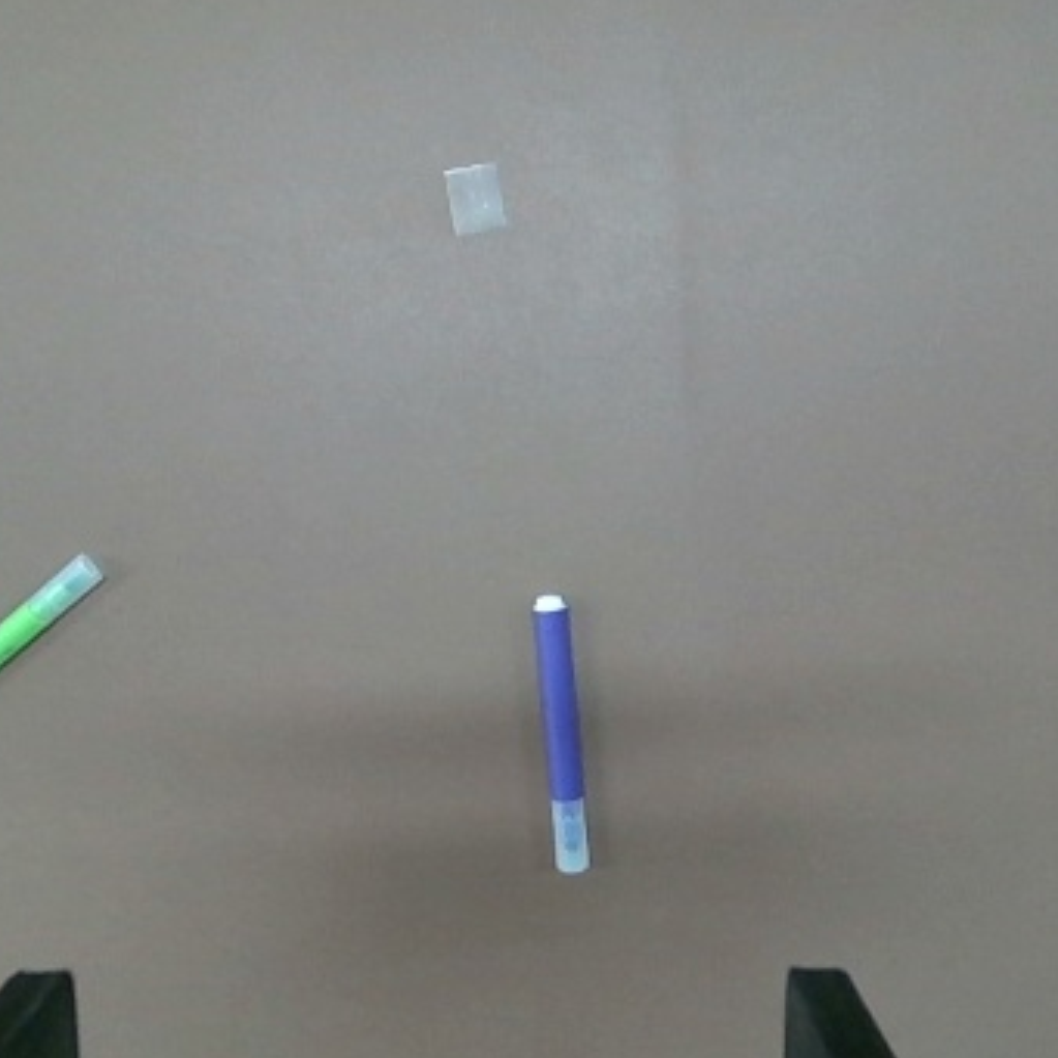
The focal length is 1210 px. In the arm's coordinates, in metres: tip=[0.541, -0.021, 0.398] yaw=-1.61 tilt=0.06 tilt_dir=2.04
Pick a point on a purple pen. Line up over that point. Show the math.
Purple pen: at (550, 609)
Going straight down, the gripper lands at: (535, 574)
Offset right in the picture ≈ 0.008 m
Offset up in the picture ≈ -0.016 m
Picture right, in the arm's axes = (cos(yaw), sin(yaw)) = (cos(-1.61), sin(-1.61)) = (-0.039, -0.999)
Picture up, in the arm's axes = (-sin(yaw), cos(yaw)) = (0.999, -0.039)
Move = offset right × picture right + offset up × picture up = 0.008 × (-0.039, -0.999) + (-0.016) × (0.999, -0.039) = (-0.016, -0.007) m
New position = tip + move = (0.541, -0.021) + (-0.016, -0.007) = (0.525, -0.028) m
Length of the move = √((-0.016)² + (-0.007)²) = 0.017 m
Lined up before moving (within 0.02 m)? 0.017 < 0.02, so yes
